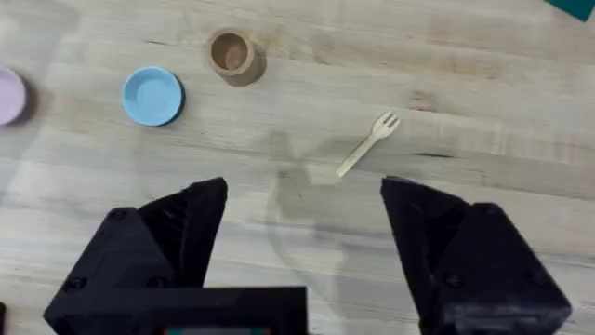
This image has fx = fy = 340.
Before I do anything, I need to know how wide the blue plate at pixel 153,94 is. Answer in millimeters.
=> 80mm wide.
